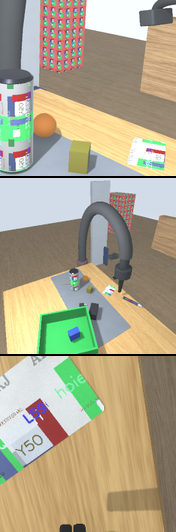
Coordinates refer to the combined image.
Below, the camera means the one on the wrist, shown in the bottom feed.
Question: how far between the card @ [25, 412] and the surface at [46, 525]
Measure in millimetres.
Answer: 78 mm

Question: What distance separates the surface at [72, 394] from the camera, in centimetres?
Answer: 18.9 cm

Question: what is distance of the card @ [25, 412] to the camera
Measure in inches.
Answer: 7.5 in

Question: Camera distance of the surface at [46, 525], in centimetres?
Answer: 21.3 cm

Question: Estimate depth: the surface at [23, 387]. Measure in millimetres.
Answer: 186 mm

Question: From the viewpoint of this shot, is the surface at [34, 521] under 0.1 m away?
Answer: no

